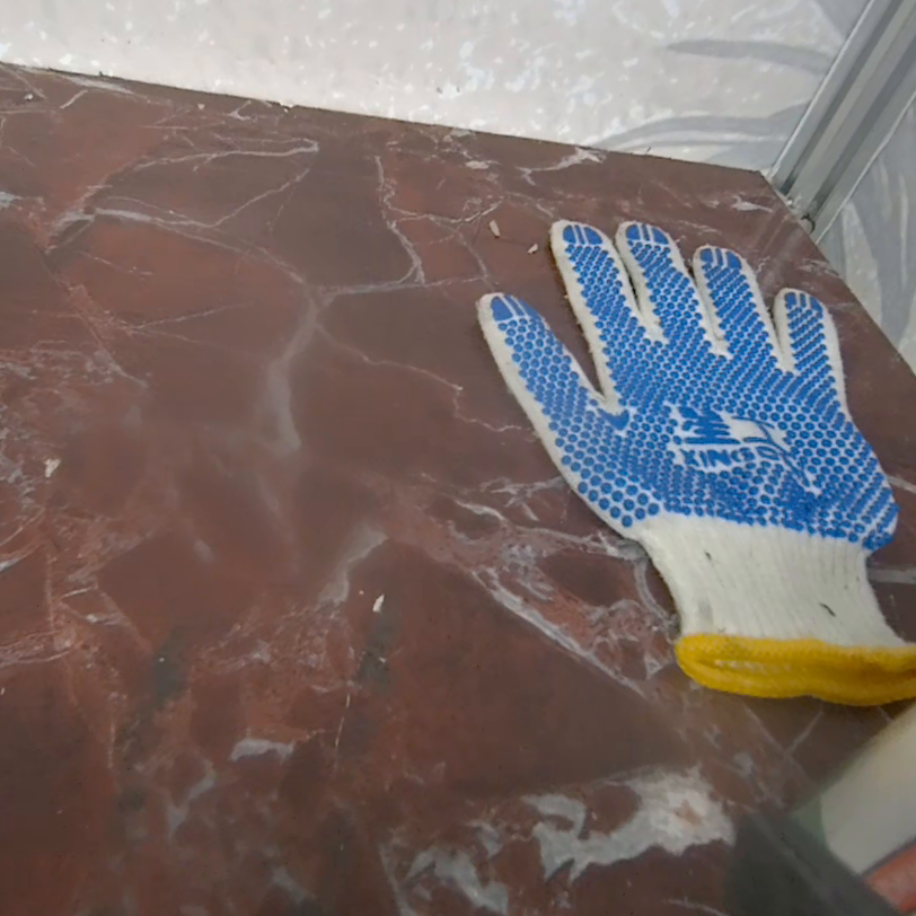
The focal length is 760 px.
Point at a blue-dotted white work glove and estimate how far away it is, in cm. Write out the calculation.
Pixel: (716, 457)
Edge pixels: (597, 231), (881, 702)
Size in pixels = sqrt((881 - 597)^2 + (702 - 231)^2) = 550 px
Physical size ≈ 20.6 cm
Depth = focal length * physical size / size in pixels = 760 * 20.6 / 550 = 28.5 cm
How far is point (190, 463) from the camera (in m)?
0.232
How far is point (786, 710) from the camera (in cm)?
20.9
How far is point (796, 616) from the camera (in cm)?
21.8
